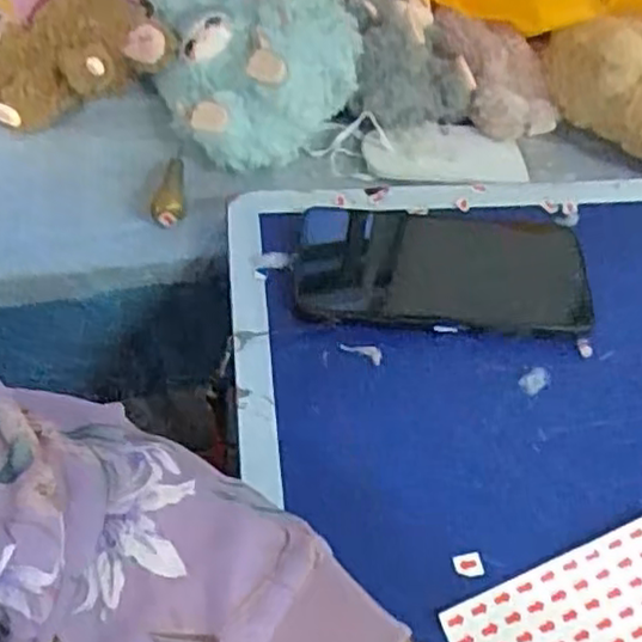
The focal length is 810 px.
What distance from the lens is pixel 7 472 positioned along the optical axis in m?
0.295

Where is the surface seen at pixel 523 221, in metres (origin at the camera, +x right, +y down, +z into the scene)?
(0.125, -0.062, 0.502)

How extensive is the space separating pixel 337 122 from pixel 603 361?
9.71 inches

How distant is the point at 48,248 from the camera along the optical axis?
491 mm

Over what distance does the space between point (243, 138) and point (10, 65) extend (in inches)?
6.74

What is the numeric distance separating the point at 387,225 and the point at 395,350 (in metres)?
0.085

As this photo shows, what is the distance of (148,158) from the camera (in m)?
0.548

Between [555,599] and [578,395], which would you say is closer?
[555,599]

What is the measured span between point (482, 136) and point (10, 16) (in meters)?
0.339

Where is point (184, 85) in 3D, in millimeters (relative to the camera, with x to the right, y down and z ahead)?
(-94, -162, 552)

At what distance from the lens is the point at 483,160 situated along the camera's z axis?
554 millimetres

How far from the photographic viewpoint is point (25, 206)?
506 mm

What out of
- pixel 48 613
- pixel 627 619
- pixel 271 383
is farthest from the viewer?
pixel 271 383

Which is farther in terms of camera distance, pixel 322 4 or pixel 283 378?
pixel 322 4

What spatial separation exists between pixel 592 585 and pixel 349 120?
0.345 m

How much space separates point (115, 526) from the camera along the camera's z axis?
312mm

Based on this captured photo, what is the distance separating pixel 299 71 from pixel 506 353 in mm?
217

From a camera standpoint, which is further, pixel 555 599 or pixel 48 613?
pixel 555 599

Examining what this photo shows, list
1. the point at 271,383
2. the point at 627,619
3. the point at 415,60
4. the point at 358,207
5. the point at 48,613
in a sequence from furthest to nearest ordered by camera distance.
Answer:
the point at 415,60 → the point at 358,207 → the point at 271,383 → the point at 627,619 → the point at 48,613

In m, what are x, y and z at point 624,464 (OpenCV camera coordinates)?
(0.152, 0.072, 0.411)

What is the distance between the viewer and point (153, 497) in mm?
317

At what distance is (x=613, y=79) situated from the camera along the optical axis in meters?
0.533

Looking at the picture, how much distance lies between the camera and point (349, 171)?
552 mm
